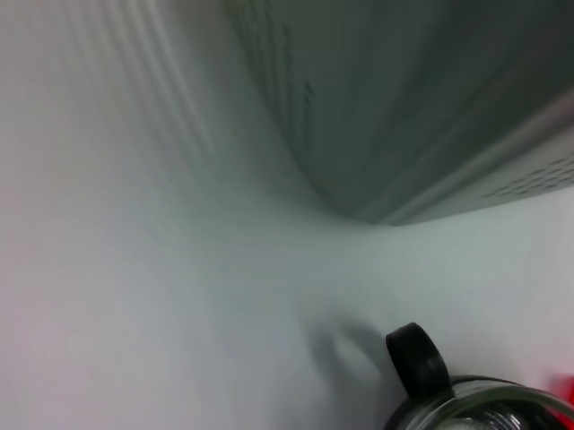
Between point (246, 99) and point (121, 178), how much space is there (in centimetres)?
6.2

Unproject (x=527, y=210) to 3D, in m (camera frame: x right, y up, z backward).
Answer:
(0.104, 0.003, -0.232)

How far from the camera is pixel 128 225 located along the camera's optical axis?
0.224 meters

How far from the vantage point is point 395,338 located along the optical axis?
0.612 feet

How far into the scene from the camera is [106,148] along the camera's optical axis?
0.229 m

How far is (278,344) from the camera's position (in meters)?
0.217

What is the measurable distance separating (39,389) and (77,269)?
0.156 ft

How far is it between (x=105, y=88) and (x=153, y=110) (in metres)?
0.023

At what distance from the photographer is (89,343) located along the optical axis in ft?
0.707

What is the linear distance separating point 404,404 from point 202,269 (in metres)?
0.092

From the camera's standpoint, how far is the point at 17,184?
0.226 meters

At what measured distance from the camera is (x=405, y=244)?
0.228m

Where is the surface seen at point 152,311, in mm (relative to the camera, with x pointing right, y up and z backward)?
(-51, -37, -218)

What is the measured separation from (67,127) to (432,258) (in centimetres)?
16.2

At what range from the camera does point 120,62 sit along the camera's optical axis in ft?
0.773

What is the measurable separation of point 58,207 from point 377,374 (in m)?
0.145

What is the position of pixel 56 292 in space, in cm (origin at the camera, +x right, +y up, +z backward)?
(-8.9, -3.0, -21.9)

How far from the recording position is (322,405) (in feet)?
0.701
